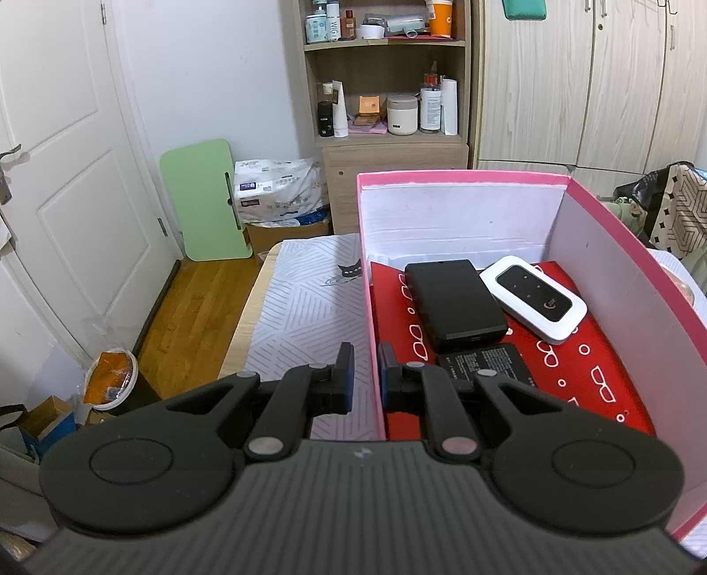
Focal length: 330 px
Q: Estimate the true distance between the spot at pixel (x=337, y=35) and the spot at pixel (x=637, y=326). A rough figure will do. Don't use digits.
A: ninety-eight centimetres
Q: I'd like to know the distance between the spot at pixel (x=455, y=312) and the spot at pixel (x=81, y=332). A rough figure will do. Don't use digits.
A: one hundred twenty-one centimetres
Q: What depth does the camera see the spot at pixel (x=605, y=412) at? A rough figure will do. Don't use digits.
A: seventeen centimetres
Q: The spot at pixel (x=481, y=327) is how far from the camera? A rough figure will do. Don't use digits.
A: twenty-three centimetres
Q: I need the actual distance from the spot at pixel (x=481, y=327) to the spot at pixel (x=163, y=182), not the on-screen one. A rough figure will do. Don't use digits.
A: one hundred fifty-six centimetres
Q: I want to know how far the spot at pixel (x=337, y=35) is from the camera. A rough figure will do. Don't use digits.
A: seventy-eight centimetres
